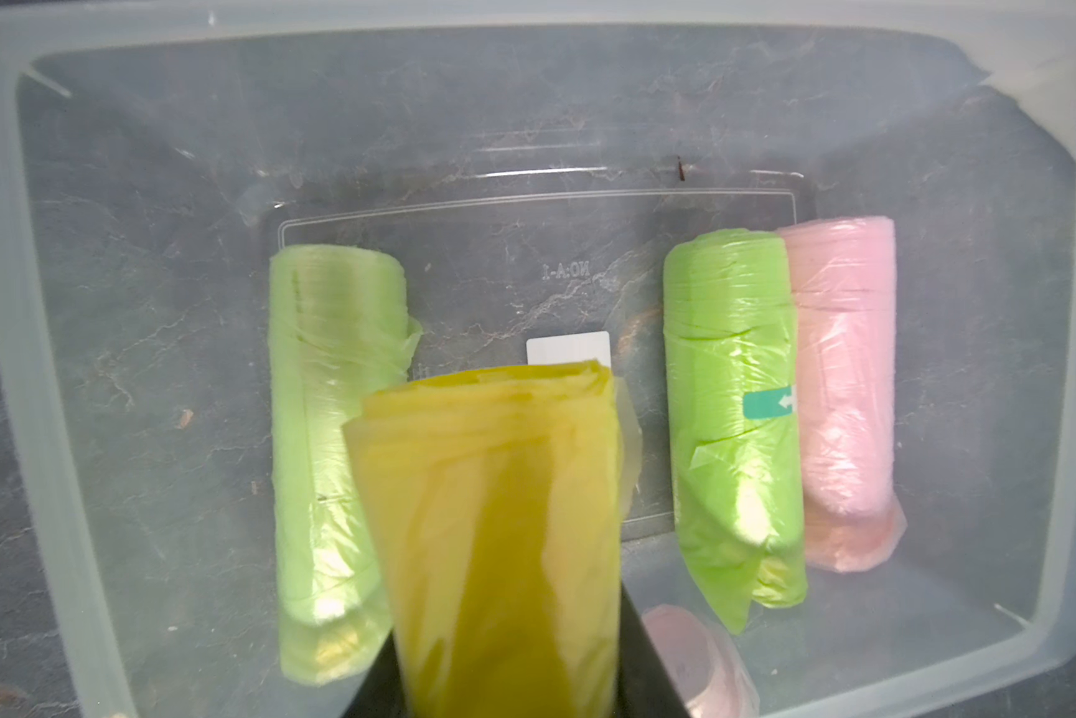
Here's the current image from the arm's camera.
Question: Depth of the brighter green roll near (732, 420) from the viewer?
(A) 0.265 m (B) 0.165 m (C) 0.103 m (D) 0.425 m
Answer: (B)

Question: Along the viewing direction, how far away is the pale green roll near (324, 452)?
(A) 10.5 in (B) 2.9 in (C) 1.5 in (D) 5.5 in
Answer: (D)

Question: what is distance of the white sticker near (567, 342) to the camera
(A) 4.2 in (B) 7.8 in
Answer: (B)

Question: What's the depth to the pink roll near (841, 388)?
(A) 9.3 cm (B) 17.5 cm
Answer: (B)

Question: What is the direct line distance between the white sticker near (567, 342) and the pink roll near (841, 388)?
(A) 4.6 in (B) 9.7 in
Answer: (A)

